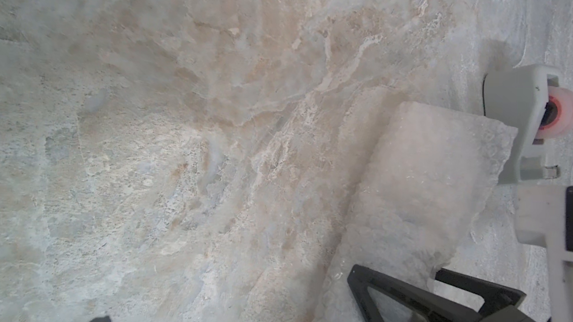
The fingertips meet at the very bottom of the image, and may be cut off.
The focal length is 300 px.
what's the side-to-side gap from the fingers to the bubble wrap at x=441, y=154
[A] right by 13.6 cm
[B] left by 13.6 cm
[A]
Tell me how much farther the gripper must advance to line up with the bubble wrap at x=441, y=154.
[A] 29.6 cm
[B] 14.3 cm
[B]
